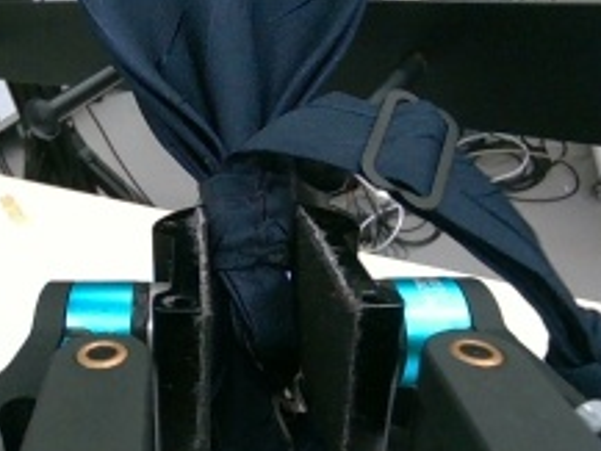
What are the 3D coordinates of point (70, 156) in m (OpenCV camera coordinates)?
(-0.483, -0.147, 1.210)

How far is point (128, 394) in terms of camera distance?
5.9 centimetres

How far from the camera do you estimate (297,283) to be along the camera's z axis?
98 mm

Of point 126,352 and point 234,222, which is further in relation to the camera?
point 234,222

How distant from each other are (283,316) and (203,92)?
0.126ft

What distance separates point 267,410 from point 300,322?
0.048 feet

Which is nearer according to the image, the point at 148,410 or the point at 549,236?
the point at 148,410

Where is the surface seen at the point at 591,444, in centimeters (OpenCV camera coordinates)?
(2.6, 2.0, 6.0)

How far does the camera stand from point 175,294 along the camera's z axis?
0.080m

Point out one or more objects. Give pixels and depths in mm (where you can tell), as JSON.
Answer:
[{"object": "navy folding umbrella", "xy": [253, 84], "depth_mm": 97}, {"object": "plastic buckle", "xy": [408, 150]}]

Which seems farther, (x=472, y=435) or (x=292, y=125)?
(x=292, y=125)

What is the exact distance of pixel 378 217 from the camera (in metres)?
1.416

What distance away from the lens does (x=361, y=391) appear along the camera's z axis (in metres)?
0.080

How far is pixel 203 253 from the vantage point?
3.50 inches

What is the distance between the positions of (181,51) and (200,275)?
0.123 feet

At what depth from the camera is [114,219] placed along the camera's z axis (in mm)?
428

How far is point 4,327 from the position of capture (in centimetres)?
33.1

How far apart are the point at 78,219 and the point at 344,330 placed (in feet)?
1.290
